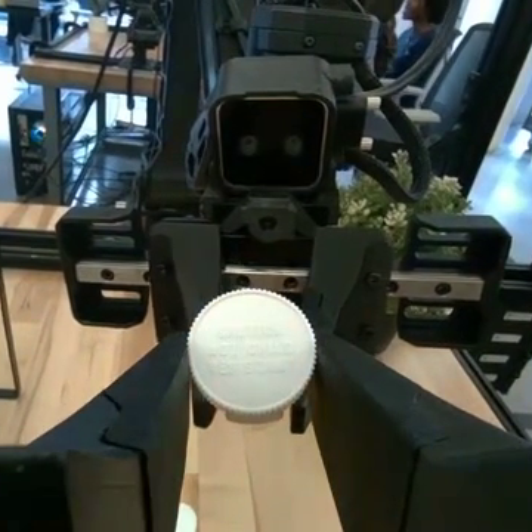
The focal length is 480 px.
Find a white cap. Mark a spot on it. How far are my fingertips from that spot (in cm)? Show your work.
Where the fingertips would meet: at (245, 354), depth ≈ 11.0 cm
White cap: at (250, 340), depth ≈ 9.8 cm
Ahead = object depth - fingertip depth = 9.8 - 11.0 = -1.2 cm
Right of the fingertips ≈ 0.0 cm
Down from the fingertips ≈ -0.5 cm
Total distance = √(ahead² + right² + down²) = √((-1.2)² + 0.0² + (-0.5)²) = 1.3 cm
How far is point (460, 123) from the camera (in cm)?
56.9
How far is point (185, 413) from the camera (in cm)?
9.4
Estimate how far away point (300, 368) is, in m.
0.096
